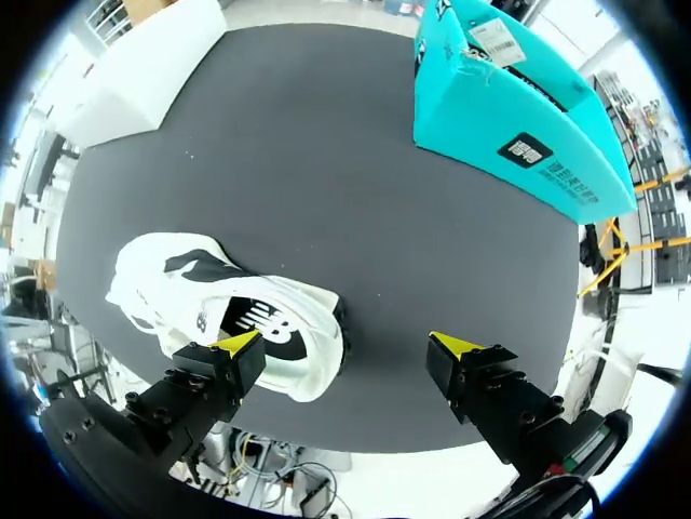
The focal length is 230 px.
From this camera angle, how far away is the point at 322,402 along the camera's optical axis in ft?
0.74

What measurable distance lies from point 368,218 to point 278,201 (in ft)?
0.34

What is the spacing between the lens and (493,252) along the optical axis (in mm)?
253

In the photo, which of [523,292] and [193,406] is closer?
[193,406]

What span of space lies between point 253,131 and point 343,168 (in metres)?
0.13

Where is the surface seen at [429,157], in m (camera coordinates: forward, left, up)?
(0.257, -0.103, 0.123)

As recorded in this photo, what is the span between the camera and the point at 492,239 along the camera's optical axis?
25.4 cm

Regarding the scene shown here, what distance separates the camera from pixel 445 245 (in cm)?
24.9

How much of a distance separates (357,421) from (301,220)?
0.25 meters

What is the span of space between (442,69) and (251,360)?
27.6 centimetres

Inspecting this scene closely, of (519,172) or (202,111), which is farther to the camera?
(202,111)

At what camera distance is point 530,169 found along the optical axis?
0.685ft

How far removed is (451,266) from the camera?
248 mm

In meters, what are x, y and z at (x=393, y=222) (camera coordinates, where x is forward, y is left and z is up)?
(0.247, -0.051, 0.036)

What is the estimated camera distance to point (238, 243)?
23.6 centimetres

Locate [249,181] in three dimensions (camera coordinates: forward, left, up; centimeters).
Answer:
(24.2, 11.4, 8.7)

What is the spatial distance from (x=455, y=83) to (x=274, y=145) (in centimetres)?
21.2

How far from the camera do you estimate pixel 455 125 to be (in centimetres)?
19.5

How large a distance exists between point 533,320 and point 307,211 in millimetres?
359

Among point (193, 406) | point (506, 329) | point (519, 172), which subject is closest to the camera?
point (193, 406)

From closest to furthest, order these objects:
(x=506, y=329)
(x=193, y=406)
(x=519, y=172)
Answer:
1. (x=193, y=406)
2. (x=519, y=172)
3. (x=506, y=329)

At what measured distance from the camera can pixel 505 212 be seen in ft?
0.85

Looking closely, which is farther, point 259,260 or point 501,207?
point 501,207
